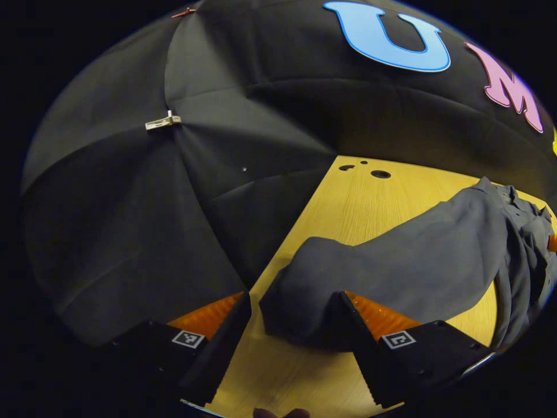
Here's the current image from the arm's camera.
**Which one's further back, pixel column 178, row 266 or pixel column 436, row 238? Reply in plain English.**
Ranking pixel column 178, row 266 and pixel column 436, row 238 by depth, the farther comes out as pixel column 178, row 266.

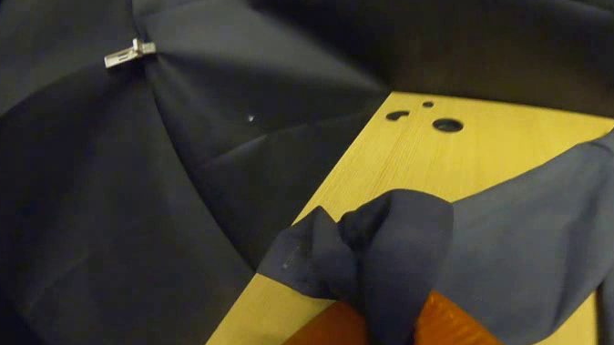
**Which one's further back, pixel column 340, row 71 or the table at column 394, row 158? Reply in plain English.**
Ranking pixel column 340, row 71 and the table at column 394, row 158 by depth, the farther comes out as pixel column 340, row 71.

